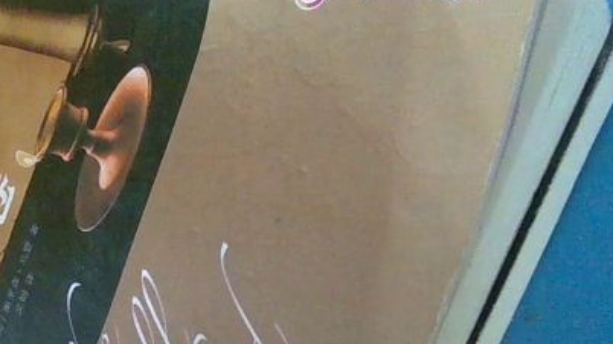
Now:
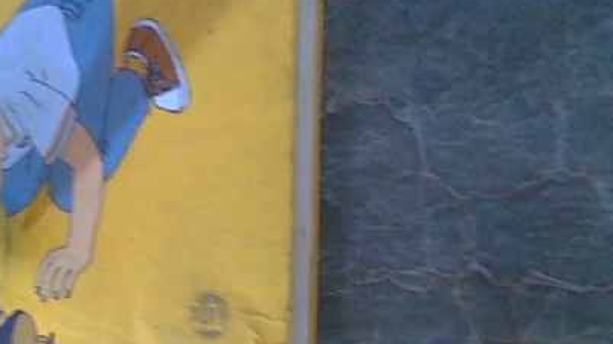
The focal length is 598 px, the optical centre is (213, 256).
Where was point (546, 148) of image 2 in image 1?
out of view
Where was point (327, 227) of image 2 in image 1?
out of view
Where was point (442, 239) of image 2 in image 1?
out of view
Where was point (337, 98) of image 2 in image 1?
out of view
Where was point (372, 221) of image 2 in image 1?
out of view
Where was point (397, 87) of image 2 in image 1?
out of view
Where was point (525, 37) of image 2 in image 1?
out of view
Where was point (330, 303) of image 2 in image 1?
out of view
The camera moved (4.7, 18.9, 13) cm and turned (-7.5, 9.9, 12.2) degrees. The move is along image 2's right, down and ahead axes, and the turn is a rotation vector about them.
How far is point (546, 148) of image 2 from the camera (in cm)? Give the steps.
In image 1: out of view, so can't triangulate
Estimated depth: about 10.7 cm
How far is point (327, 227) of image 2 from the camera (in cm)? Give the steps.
In image 1: out of view, so can't triangulate
Estimated depth: about 12.6 cm
